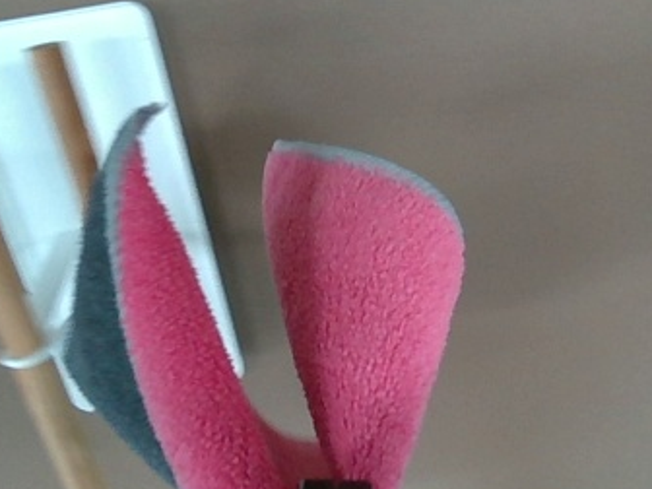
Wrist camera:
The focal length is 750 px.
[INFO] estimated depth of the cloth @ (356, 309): 0.176 m
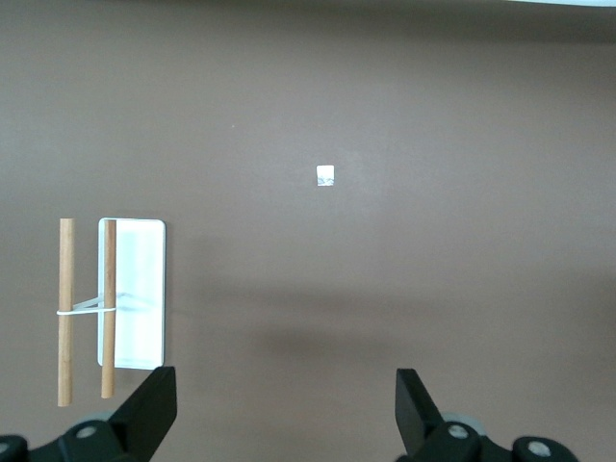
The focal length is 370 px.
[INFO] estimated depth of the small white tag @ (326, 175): 0.570 m
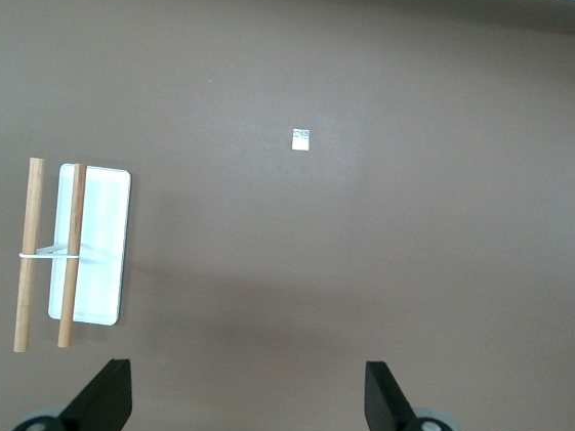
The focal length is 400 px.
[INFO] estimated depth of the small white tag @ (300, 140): 0.603 m
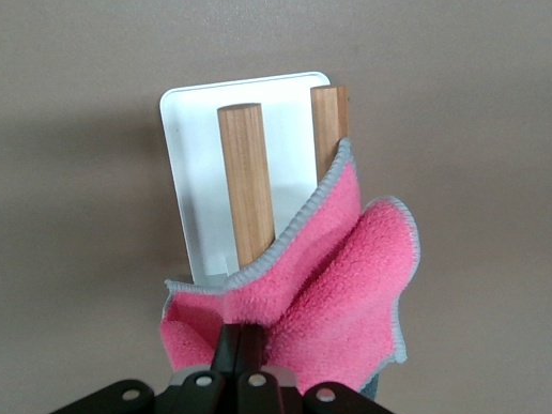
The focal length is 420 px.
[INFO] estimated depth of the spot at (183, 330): 0.179 m
